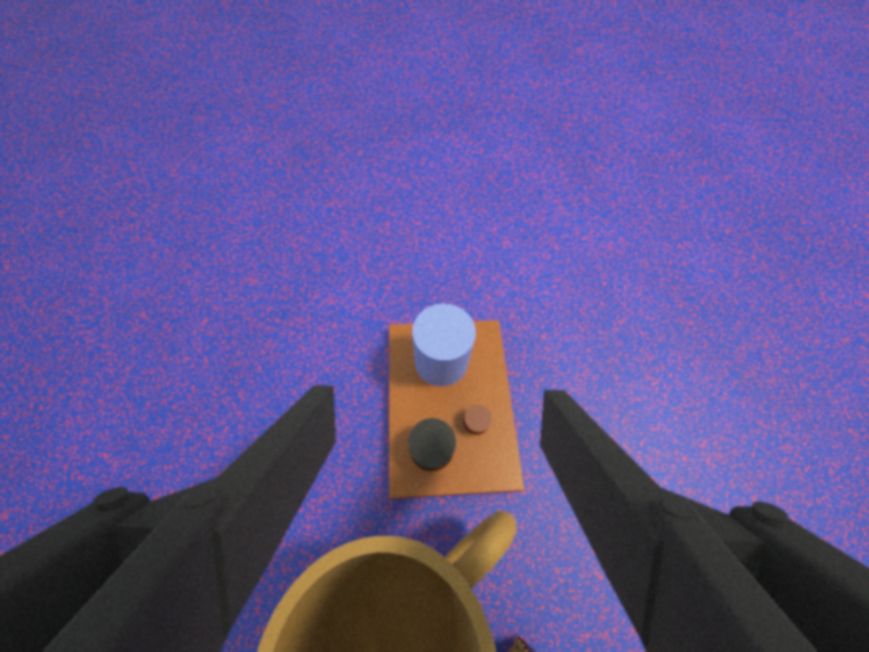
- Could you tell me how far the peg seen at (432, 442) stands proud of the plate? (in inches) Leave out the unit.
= 0.7
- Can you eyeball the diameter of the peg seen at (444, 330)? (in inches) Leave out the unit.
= 1.2
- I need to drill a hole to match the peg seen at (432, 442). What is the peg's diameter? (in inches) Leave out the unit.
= 0.9
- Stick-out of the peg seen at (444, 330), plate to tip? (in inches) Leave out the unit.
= 1.6
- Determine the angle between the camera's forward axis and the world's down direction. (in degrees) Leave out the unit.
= 27
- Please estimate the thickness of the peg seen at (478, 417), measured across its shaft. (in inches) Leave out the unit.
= 0.6
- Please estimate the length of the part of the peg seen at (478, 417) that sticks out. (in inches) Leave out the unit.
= 0.4
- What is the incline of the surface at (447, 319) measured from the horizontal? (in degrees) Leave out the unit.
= 0
